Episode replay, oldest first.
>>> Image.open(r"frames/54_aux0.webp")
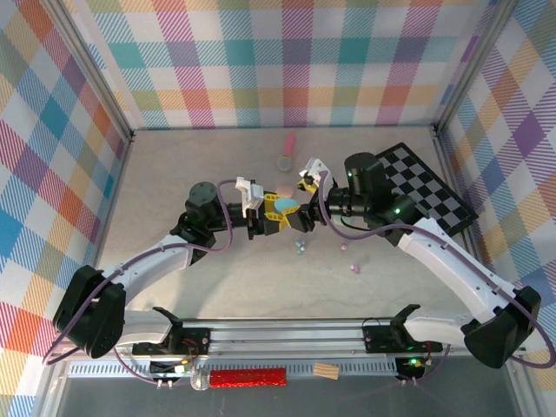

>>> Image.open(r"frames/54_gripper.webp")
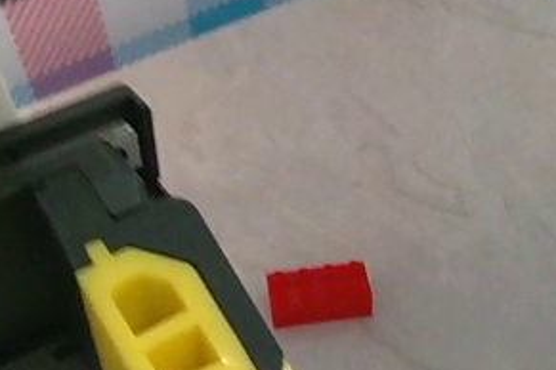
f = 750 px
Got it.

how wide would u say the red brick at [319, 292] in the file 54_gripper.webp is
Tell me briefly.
3.8 cm wide.
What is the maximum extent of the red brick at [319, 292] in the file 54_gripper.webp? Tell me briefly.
Probably 6.5 cm.
